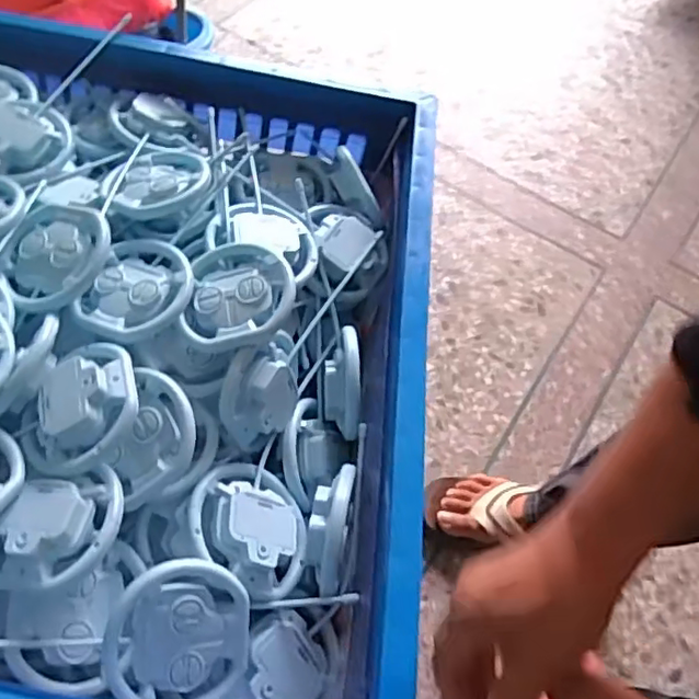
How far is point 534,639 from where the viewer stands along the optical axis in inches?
14.79

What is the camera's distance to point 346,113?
75.6 cm

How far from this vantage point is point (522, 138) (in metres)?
1.458

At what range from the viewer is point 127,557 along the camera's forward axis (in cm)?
48.6

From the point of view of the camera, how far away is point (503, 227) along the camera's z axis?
1.320 m

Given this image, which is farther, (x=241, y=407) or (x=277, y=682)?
(x=241, y=407)

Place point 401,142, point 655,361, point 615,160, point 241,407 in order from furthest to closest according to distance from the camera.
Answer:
point 615,160, point 655,361, point 401,142, point 241,407

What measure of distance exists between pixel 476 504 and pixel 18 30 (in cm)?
84.3

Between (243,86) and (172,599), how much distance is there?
54.9 centimetres

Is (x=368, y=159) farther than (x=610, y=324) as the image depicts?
No

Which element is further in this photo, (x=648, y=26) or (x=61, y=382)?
(x=648, y=26)

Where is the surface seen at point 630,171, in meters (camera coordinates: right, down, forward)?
(0.569, -0.378, 1.457)

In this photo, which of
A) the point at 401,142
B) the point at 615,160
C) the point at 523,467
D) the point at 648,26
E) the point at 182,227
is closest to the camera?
the point at 182,227

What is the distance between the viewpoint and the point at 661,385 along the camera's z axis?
14.76 inches

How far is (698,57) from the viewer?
5.579 feet

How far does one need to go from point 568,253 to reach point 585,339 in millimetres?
193

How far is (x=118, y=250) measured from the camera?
584 millimetres

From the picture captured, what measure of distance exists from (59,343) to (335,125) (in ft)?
1.400

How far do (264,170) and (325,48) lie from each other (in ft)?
2.793

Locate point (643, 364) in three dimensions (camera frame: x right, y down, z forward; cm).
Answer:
(48.3, 1.7, 121.8)

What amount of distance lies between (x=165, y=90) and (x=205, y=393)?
1.348 ft

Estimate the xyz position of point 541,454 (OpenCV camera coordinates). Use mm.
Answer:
(283, 154, 1089)

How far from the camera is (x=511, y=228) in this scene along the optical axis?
4.345 ft
